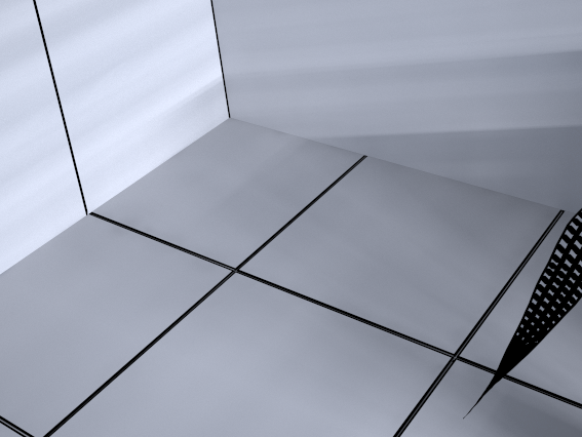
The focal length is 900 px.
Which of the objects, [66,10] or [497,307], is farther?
[66,10]

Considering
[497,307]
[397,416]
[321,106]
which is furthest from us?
[321,106]

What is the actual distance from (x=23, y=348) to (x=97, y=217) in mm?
498

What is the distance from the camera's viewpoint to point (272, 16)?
8.47ft

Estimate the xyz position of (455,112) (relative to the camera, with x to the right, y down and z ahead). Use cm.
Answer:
(43, -28, 236)

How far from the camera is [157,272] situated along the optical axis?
2.31 meters

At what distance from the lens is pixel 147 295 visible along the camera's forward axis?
2.24m

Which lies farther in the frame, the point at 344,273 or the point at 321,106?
the point at 321,106

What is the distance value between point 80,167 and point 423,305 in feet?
3.30

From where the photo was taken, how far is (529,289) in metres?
2.09

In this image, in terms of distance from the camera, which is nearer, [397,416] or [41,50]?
[397,416]

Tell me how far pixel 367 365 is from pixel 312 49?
987 mm

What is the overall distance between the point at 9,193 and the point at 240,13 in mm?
838

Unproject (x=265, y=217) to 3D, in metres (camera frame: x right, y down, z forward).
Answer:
(-0.07, 0.00, 2.45)

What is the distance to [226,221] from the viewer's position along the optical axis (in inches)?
96.7

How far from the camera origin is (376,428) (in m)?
1.83

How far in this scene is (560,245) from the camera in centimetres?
108

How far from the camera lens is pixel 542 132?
7.32 feet

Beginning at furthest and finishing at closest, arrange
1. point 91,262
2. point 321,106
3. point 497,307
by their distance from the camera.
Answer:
point 321,106 > point 91,262 > point 497,307

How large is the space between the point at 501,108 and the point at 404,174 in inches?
15.0

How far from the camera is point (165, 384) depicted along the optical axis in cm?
199

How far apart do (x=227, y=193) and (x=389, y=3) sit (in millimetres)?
702

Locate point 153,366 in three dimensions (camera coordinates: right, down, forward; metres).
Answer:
(-0.29, 0.31, 2.04)
